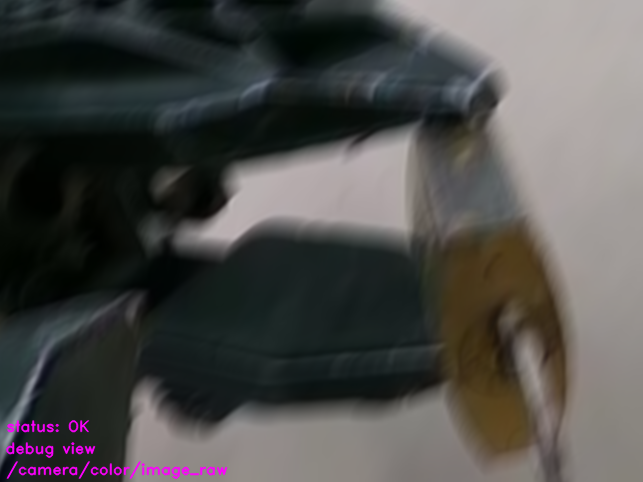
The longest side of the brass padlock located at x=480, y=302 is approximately three centimetres.
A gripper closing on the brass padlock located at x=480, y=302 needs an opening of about one centimetre.
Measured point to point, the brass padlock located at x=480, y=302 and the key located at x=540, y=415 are one centimetre apart.
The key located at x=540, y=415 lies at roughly nine centimetres from the camera.
